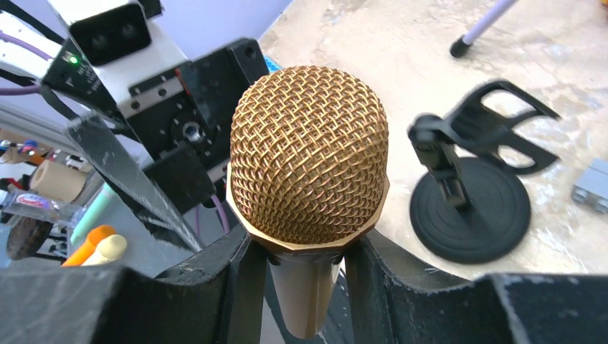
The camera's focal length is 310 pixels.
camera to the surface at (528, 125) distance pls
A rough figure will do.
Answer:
33 cm
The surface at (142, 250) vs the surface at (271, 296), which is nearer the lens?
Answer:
the surface at (271, 296)
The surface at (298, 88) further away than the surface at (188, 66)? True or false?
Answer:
false
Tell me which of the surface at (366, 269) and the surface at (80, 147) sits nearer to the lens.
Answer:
the surface at (366, 269)
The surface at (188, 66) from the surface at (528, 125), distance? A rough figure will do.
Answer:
34 cm
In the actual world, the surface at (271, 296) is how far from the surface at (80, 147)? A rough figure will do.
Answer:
31 cm
